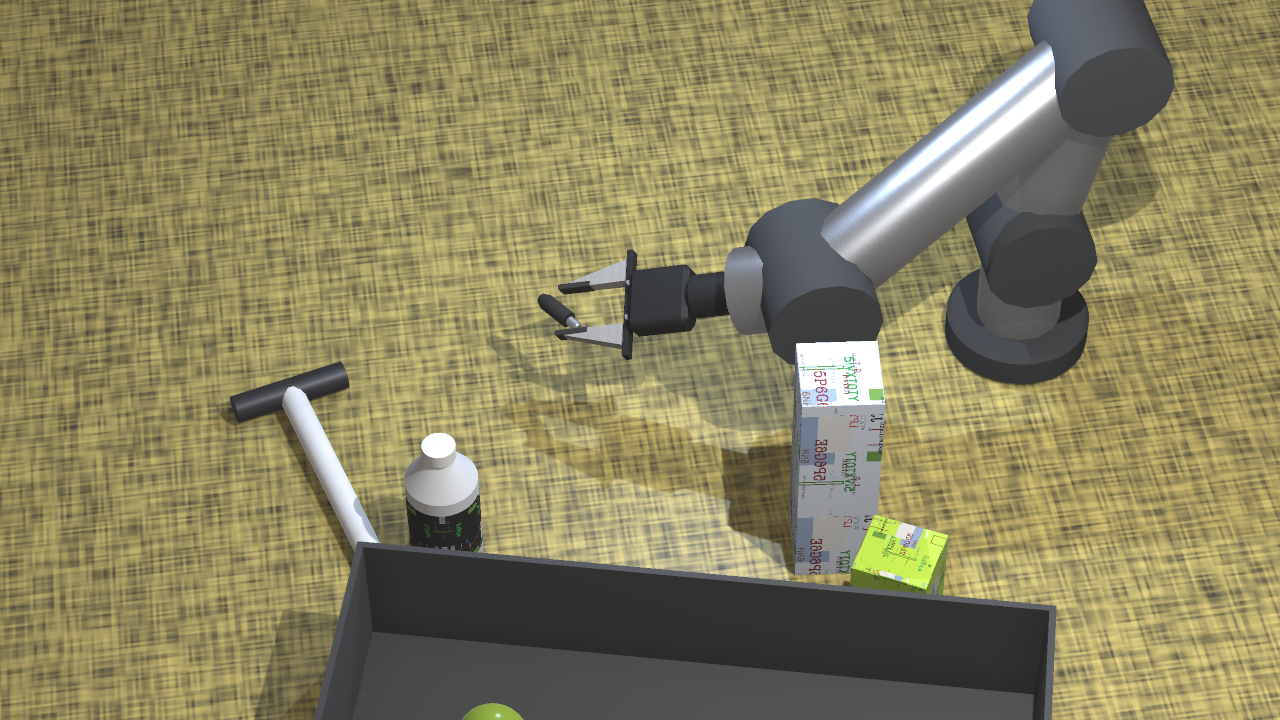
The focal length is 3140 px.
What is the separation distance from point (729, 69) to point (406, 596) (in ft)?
2.669

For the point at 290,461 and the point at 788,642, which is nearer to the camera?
the point at 788,642

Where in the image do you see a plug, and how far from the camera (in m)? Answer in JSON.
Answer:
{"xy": [558, 311], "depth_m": 2.895}

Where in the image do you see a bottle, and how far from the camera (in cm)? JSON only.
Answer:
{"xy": [443, 498], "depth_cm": 275.8}

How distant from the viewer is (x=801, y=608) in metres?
2.685

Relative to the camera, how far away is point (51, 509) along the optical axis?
113.78 inches

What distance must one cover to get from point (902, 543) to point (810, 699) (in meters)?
0.161

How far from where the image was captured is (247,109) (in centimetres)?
326.3

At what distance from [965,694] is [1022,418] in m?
0.335

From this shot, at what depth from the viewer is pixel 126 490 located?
9.532 ft

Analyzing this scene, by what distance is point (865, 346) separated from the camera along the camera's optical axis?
271.1 centimetres

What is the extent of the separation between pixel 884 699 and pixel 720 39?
886mm

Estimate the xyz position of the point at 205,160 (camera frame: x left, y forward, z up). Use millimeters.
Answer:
(445, 3211, 204)

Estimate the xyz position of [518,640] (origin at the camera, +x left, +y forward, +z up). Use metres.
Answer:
(0.107, 2.768, -0.247)

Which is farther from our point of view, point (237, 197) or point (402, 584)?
point (237, 197)

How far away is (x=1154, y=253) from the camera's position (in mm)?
3106

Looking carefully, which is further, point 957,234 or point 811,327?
point 957,234

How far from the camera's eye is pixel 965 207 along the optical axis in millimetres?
2772

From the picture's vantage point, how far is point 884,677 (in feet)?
8.990
